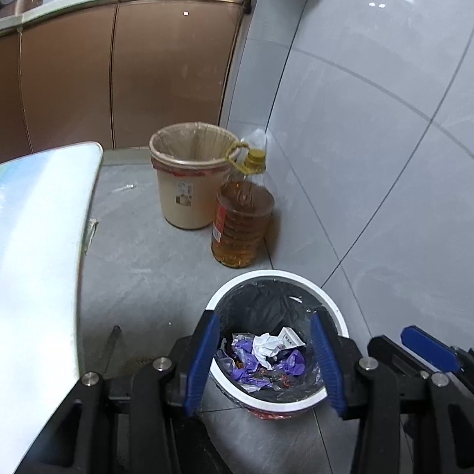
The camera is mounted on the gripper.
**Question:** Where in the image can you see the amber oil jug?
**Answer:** (242,224)

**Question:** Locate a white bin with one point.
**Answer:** (335,308)

